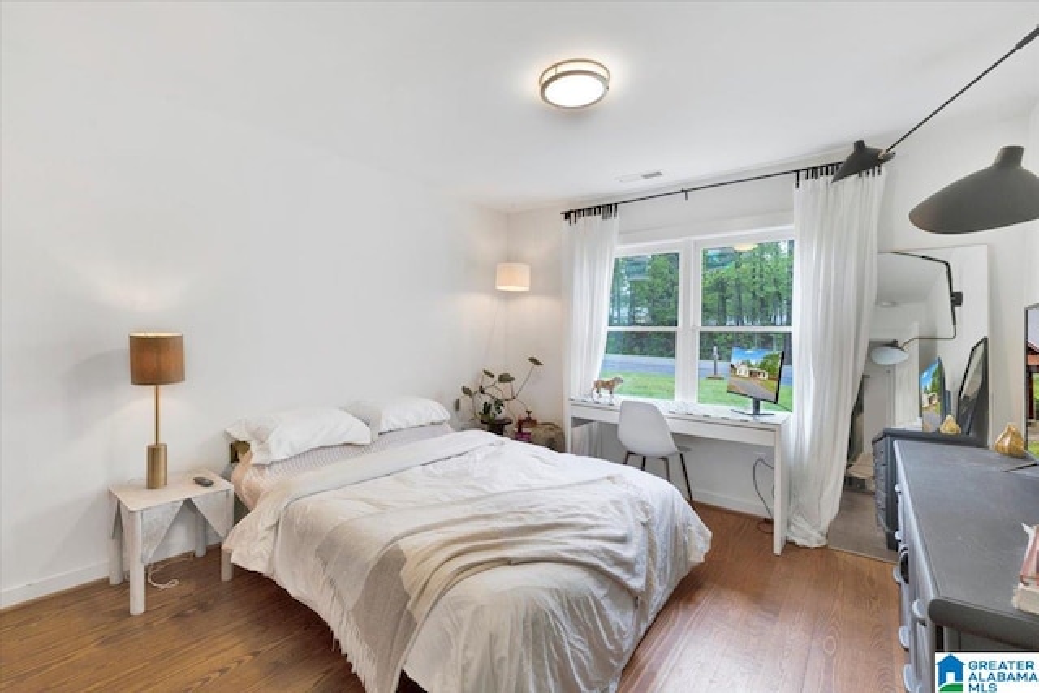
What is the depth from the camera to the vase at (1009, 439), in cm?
177.1
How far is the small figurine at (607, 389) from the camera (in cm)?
392.4
